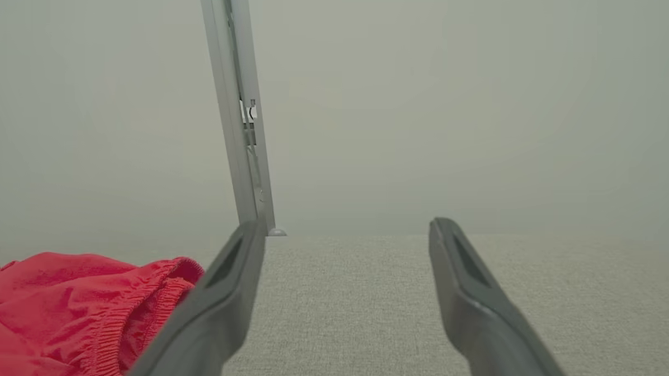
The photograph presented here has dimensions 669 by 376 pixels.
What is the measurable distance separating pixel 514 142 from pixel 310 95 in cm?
37.5

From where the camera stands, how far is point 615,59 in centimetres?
64.8

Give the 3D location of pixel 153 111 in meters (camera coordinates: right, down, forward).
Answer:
(-0.335, -0.141, 0.753)

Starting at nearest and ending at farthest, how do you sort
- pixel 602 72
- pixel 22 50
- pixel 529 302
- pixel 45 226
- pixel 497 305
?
1. pixel 497 305
2. pixel 529 302
3. pixel 602 72
4. pixel 22 50
5. pixel 45 226

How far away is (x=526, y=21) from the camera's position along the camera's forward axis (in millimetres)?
648

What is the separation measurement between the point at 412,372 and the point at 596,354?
0.139m

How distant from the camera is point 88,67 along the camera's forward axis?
73.4 centimetres

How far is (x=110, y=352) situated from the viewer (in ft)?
0.827

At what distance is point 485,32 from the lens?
662 millimetres

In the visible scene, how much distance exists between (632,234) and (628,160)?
0.146 meters

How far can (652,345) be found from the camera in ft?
0.967

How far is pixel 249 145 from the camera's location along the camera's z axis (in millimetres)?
777

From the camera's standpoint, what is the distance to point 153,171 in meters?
0.793

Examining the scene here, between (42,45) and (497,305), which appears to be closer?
(497,305)

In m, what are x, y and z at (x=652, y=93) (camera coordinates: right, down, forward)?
(0.531, -0.158, 0.657)

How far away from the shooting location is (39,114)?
772mm

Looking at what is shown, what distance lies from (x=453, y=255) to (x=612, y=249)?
0.472 metres

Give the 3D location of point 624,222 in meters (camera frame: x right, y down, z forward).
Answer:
(0.540, 0.064, 0.733)

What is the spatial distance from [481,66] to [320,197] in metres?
0.372

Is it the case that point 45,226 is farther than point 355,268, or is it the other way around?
point 45,226

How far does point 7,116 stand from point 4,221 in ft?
0.786

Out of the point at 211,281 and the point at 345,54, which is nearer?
the point at 211,281

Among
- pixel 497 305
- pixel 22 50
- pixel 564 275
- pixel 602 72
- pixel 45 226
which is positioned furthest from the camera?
pixel 45 226
